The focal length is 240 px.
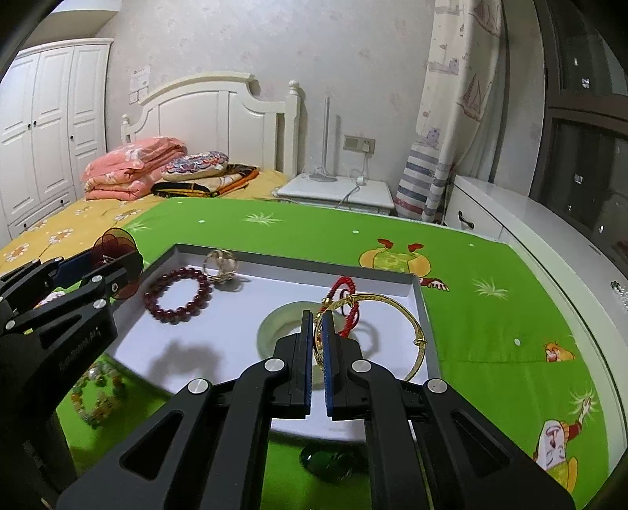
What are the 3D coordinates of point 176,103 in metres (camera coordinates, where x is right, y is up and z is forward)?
(-0.966, 1.073, 1.207)

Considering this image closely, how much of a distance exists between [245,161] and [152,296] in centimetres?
135.8

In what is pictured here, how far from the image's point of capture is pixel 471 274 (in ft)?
0.996

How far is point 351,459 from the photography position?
0.116 metres

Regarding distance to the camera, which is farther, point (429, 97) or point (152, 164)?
point (152, 164)

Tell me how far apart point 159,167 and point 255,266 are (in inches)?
53.90

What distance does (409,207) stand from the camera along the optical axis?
1.014 metres

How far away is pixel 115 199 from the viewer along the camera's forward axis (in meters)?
1.052

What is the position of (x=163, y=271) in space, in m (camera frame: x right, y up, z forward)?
(-0.184, -0.015, 0.252)

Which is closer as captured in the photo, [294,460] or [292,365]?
[292,365]

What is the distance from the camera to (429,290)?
0.893 feet

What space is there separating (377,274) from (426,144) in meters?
0.929

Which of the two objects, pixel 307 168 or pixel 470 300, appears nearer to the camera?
pixel 470 300

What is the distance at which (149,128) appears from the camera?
4.355 feet

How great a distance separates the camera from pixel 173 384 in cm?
15.1

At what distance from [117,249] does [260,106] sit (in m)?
1.373

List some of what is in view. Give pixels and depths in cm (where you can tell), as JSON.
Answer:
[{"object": "gold bangle", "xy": [392, 301]}, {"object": "dark red bead bracelet", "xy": [179, 294]}, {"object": "multicoloured bead bracelet", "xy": [97, 395]}, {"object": "dark green pendant", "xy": [325, 463], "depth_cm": 11.3}]

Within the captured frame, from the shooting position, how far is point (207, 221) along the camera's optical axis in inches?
16.08
